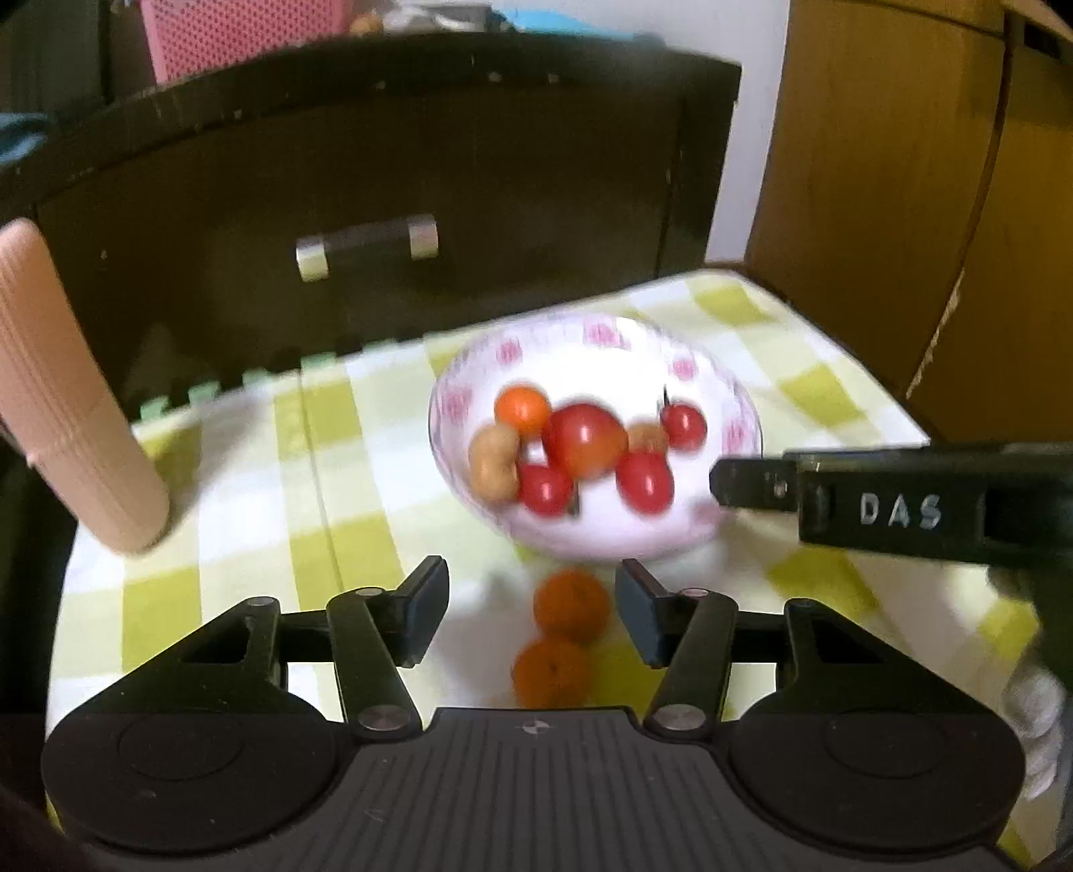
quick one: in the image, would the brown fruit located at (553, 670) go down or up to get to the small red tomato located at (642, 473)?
up
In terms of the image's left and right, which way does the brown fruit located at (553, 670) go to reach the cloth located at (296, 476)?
left
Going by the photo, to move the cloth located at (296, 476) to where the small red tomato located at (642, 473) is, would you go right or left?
right
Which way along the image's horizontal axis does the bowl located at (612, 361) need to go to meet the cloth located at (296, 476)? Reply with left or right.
left
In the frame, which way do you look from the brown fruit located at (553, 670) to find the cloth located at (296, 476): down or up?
up
